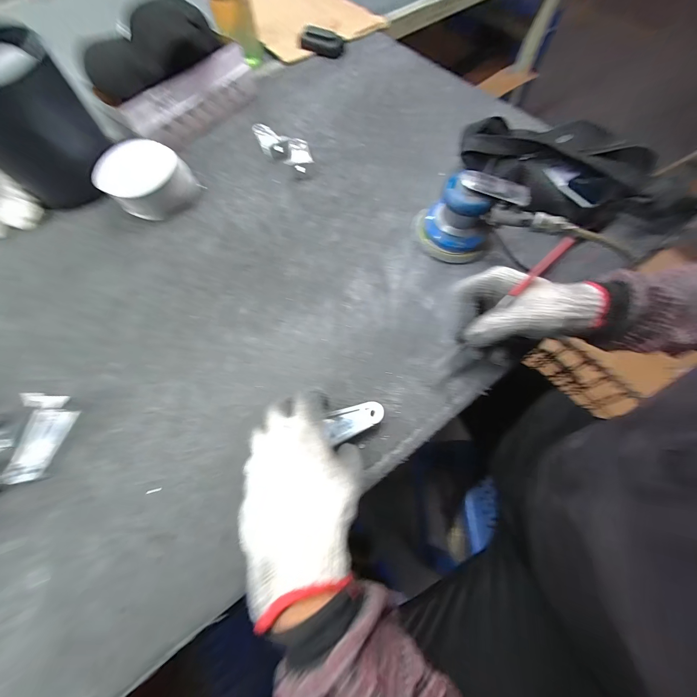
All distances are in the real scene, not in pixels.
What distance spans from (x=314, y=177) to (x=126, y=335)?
1.289 feet

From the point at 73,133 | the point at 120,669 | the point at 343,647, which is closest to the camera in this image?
the point at 343,647

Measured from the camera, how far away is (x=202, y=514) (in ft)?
1.043

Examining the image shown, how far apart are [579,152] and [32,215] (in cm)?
88.3

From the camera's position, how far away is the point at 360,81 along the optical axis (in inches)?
25.36

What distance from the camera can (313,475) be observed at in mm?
231

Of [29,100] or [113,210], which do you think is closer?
[29,100]

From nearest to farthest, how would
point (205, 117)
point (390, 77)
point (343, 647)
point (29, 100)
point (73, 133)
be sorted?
1. point (343, 647)
2. point (29, 100)
3. point (73, 133)
4. point (205, 117)
5. point (390, 77)

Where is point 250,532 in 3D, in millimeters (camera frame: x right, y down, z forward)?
(-74, 140, 223)

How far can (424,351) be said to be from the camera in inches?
15.21

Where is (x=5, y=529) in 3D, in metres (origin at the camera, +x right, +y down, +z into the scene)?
(-0.368, 0.195, 0.316)

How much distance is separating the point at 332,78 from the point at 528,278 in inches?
26.31

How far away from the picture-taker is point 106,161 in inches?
17.87

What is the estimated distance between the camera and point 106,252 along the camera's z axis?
471 millimetres

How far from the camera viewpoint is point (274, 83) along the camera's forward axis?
2.061 feet

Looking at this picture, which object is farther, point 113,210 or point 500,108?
point 500,108

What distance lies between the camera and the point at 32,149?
43.4cm

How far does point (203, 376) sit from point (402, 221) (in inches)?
15.00

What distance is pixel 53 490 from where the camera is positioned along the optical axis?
33.0 centimetres

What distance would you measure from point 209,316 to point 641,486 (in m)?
0.483

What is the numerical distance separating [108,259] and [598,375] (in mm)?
1008

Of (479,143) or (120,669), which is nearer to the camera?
(120,669)

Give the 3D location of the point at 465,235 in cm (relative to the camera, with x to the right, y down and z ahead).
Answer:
(16.7, -16.1, 42.2)
